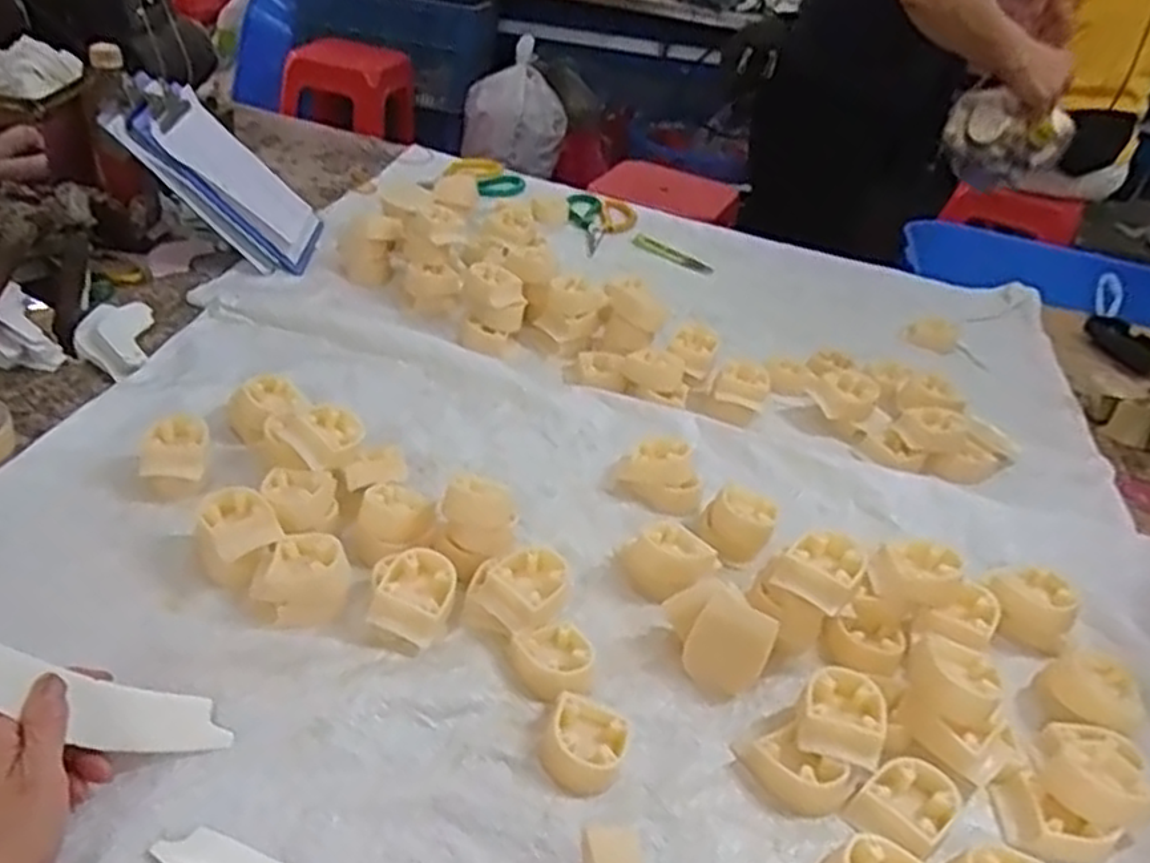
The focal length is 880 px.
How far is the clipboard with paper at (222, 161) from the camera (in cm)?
97.3
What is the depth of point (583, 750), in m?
0.500
